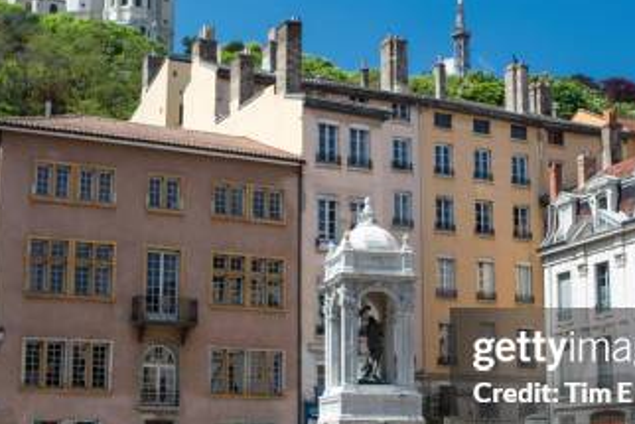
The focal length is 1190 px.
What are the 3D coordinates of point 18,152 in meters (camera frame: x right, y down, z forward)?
(-10.38, -2.05, 41.57)

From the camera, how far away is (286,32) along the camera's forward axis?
1901 inches

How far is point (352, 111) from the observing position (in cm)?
4815

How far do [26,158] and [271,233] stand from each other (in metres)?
9.57

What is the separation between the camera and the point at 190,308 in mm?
42796

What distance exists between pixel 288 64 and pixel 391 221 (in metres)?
7.59

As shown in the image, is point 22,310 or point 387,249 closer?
point 387,249

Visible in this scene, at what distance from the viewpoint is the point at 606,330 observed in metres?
44.8

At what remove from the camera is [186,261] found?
43.6 m

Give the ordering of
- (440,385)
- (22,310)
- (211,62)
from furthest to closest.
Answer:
(211,62)
(440,385)
(22,310)

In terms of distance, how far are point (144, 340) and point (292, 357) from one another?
229 inches

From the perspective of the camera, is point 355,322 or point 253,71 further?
point 253,71

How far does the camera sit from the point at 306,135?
47.0 metres

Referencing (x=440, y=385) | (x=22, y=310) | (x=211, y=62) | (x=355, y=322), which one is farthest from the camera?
(x=211, y=62)

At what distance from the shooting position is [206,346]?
1703 inches

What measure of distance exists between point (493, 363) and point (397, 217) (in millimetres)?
7282

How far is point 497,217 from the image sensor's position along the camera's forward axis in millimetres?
50890

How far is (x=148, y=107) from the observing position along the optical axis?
62135 mm

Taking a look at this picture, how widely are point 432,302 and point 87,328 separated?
14497mm

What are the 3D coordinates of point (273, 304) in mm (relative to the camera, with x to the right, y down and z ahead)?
(-1672, 3497, 44832)

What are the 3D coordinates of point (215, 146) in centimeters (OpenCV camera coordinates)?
(-383, -245, 4501)

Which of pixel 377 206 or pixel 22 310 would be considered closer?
pixel 22 310

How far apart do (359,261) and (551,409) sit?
26273 mm
